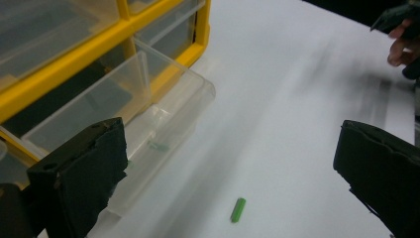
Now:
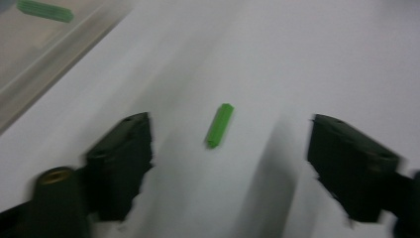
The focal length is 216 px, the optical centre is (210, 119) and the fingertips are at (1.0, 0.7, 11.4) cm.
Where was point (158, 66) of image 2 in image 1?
[206, 171]
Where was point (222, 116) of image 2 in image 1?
[240, 205]
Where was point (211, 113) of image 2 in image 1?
[233, 202]
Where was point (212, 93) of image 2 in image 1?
[233, 188]
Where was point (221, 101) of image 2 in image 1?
[239, 195]
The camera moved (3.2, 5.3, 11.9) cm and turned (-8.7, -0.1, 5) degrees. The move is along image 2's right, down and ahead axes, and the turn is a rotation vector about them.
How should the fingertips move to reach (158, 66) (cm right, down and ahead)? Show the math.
Match in image 1: (206, 171)
Lens distortion: small
Corrected for the turn = (206, 171) rotated by (8.7, 0.1, -5) degrees = (209, 137)
Disparity in y = 137 - 66 = 71 px
Pixels from centre = 137 - 119 = 18 px
Depth = (focal length * move down - pixels from centre * move ahead) / disparity = (216 * 5.3 - 18 * 11.9) / 71 = (1144.8 - 214.2) / 71 = 930.6 / 71 = 13.1 cm
Right of the camera = (x - centre x) * depth / focal length = (158 - 210) * 13.1 / 216 = -3.2 cm
Down from the camera = (y - centre y) * depth / focal length = (66 - 119) * 13.1 / 216 = -3.2 cm
Offset = (right, down, depth) - fingertips = (-3.2, -3.2, 13.1) - (1.0, 0.7, 11.4) = (-4.2, -3.9, 1.7) cm
Between the fingers? no
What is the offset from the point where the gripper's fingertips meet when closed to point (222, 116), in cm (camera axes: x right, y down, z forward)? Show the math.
Match in image 1: (240, 205)
Lens distortion: small
Corrected for the turn = (240, 205) rotated by (8.7, 0.1, -5) degrees = (245, 166)
Disparity in y = 166 - 116 = 50 px
Pixels from centre = 166 - 119 = 47 px
Depth = (focal length * move down - pixels from centre * move ahead) / disparity = (216 * 5.3 - 47 * 11.9) / 50 = (1144.8 - 559.3) / 50 = 585.5 / 50 = 11.7 cm
Right of the camera = (x - centre x) * depth / focal length = (222 - 210) * 11.7 / 216 = 0.6 cm
Down from the camera = (y - centre y) * depth / focal length = (116 - 119) * 11.7 / 216 = -0.2 cm
Offset = (right, down, depth) - fingertips = (0.6, -0.2, 11.7) - (1.0, 0.7, 11.4) = (-0.4, -0.9, 0.3) cm
Between the fingers? maybe
